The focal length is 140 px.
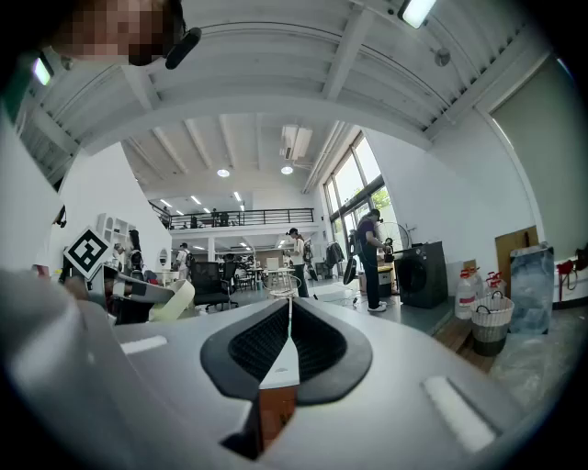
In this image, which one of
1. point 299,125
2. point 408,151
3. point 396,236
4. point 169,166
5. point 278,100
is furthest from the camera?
point 169,166

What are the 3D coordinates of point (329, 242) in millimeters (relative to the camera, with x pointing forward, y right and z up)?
(5743, 1673, -571)

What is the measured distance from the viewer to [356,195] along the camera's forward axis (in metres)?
4.15

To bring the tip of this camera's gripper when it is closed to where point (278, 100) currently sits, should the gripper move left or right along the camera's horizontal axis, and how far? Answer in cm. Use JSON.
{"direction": "left", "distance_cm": 9.9}

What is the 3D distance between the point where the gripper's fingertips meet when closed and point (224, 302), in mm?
2121

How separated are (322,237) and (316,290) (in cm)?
310.5

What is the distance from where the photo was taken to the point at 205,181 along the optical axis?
6.58 meters

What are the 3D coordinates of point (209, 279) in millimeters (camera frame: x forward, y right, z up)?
(2033, -1312, -827)

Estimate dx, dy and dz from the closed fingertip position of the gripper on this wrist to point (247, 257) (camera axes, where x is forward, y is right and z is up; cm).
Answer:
(637.2, -202.9, -130.7)

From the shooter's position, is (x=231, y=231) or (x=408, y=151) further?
(x=231, y=231)

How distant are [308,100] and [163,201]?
913.3 centimetres

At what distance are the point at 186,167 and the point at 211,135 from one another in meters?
2.59

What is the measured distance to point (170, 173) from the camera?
583.7 centimetres

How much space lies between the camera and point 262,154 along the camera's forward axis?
608.9 cm

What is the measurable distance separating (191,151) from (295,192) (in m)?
5.61

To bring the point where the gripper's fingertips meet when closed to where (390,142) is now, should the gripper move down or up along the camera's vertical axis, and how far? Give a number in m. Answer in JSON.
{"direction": "up", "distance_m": 1.969}

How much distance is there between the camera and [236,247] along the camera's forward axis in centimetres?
783.9

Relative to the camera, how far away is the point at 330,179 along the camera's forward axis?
234.87 inches

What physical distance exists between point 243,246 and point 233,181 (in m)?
3.75

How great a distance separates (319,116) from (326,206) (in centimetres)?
512.5

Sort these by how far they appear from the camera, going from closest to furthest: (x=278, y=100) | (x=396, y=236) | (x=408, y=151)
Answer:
1. (x=278, y=100)
2. (x=408, y=151)
3. (x=396, y=236)

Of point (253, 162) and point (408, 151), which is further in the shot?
point (253, 162)

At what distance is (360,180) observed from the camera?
402.9cm

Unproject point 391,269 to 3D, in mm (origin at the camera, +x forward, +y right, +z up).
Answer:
(2279, 1967, -775)

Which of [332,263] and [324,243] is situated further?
[324,243]

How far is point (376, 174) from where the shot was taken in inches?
132.35

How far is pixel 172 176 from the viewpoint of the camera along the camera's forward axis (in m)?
6.21
